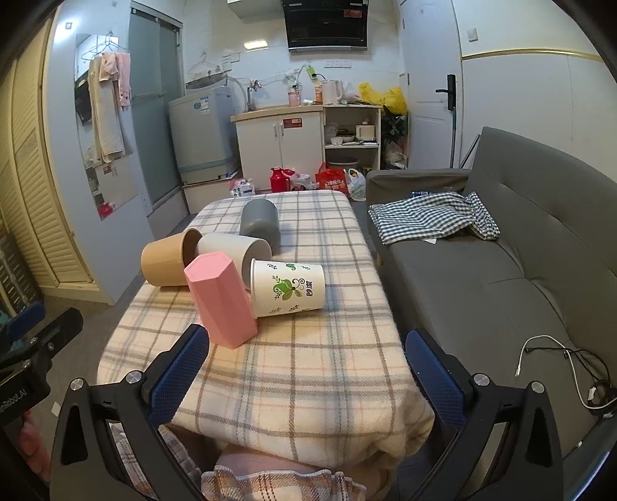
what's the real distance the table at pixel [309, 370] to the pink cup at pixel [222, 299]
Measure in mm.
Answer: 110 millimetres
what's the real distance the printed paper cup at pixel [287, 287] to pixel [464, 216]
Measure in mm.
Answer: 847 millimetres
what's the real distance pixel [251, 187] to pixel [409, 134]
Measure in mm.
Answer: 1483 millimetres
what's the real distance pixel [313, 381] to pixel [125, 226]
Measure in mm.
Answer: 1492 millimetres
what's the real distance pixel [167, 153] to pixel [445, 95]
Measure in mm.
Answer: 2137 millimetres
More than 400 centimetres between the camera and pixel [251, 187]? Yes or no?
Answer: No
